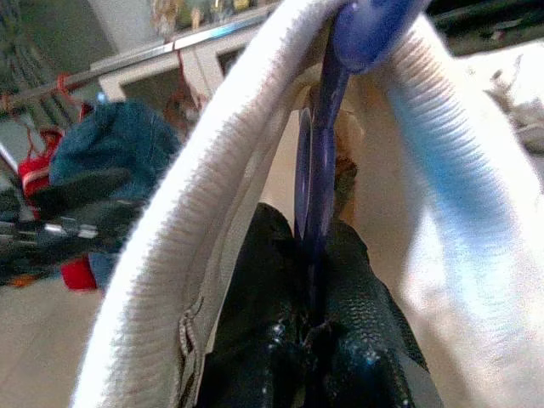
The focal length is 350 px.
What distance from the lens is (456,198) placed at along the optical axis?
0.07m

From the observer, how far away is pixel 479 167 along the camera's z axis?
0.06 meters

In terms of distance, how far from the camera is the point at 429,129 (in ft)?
0.20

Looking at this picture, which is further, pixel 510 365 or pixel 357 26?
pixel 510 365

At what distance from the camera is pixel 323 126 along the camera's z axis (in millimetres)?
63

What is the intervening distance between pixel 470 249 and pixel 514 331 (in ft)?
0.06

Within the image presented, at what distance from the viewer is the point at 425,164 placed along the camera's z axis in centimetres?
6.9

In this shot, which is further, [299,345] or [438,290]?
[438,290]

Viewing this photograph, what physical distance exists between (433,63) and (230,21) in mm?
1080

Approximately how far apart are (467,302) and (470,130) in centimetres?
4.0

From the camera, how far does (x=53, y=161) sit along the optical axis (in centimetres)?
72.6

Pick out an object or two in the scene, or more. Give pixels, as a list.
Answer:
- blue hanger (320, 161)

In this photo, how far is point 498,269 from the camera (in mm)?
69

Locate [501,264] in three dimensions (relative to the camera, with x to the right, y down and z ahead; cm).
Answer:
(4.6, 1.3, 6.8)

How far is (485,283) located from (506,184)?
22 mm

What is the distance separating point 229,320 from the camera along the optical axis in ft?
0.20

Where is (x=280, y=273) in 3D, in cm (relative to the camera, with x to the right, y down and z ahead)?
(0.2, 1.4, 6.7)

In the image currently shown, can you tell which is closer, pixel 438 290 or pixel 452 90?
pixel 452 90
